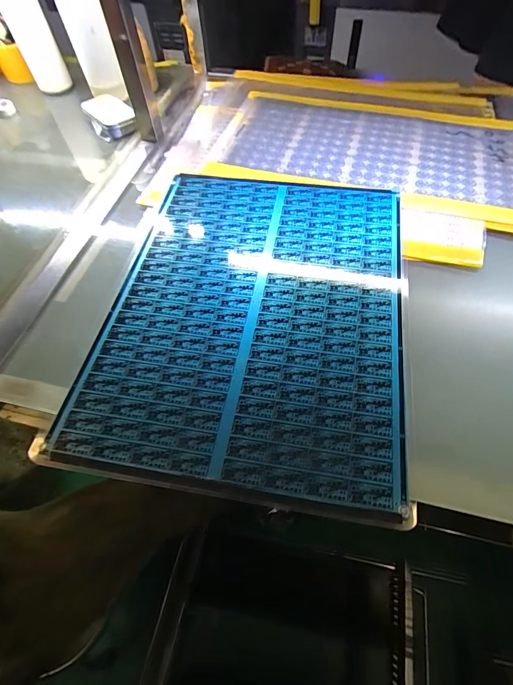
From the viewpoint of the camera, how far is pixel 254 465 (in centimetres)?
29.6

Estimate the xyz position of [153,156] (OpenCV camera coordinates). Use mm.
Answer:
(-164, -290, 580)

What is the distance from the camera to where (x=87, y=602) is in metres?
0.381

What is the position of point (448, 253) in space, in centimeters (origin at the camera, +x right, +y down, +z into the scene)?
(24.8, -10.9, 44.2)

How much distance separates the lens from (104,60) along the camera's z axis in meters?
0.666

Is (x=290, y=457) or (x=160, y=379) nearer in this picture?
(x=290, y=457)

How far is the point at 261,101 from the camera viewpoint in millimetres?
649

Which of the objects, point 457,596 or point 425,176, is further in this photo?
point 457,596

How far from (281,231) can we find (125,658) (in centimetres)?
104.4

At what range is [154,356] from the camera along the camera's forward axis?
366 millimetres

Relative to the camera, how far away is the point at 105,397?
0.340m

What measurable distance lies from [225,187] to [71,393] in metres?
0.353

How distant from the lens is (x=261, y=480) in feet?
0.941

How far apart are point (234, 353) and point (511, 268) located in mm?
642

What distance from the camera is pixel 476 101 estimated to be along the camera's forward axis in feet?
2.096

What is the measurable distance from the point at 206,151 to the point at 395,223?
1.028ft

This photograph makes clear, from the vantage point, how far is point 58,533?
415 mm

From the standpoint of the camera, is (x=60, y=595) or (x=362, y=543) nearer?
(x=60, y=595)

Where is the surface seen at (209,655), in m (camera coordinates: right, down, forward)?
(-0.100, 0.670, 0.646)

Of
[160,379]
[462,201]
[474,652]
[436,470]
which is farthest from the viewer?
[474,652]

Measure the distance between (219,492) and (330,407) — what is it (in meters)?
0.133

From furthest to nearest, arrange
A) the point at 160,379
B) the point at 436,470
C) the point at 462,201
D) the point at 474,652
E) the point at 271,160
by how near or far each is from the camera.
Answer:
the point at 474,652 → the point at 271,160 → the point at 462,201 → the point at 160,379 → the point at 436,470

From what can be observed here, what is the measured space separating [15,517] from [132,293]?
0.350 meters
